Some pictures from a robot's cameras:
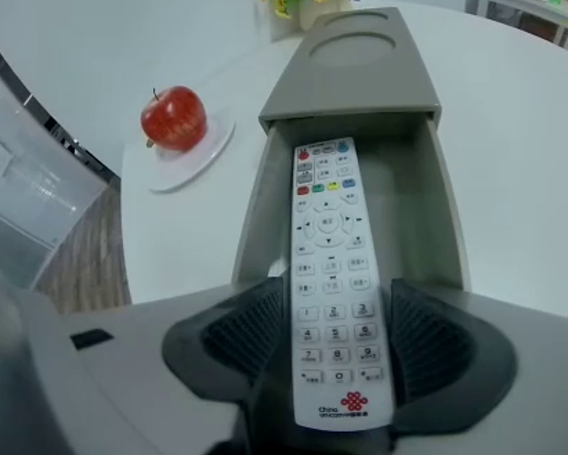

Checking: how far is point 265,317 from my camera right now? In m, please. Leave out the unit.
0.096
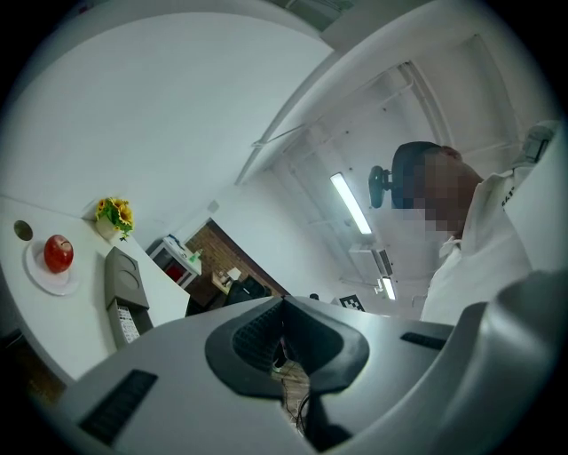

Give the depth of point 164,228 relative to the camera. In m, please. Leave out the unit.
1.156
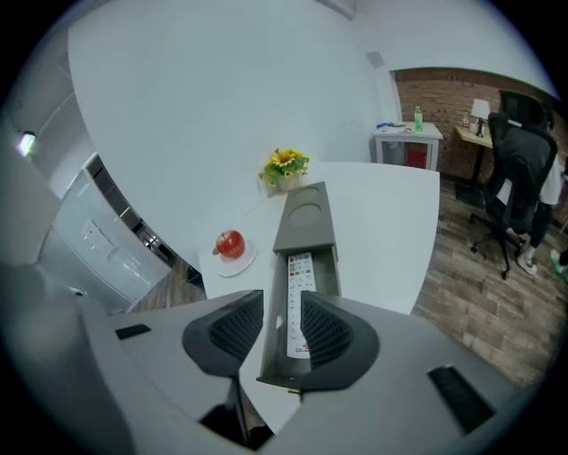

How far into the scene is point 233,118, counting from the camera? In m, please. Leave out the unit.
0.415
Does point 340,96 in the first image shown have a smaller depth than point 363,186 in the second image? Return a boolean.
True
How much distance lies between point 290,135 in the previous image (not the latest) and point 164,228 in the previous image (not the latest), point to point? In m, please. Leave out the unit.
1.969
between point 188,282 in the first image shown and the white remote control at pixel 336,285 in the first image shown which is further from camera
point 188,282 in the first image shown
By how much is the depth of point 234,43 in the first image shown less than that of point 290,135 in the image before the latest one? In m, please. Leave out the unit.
1.341
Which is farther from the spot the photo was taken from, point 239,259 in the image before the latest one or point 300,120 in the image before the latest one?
point 239,259 in the image before the latest one
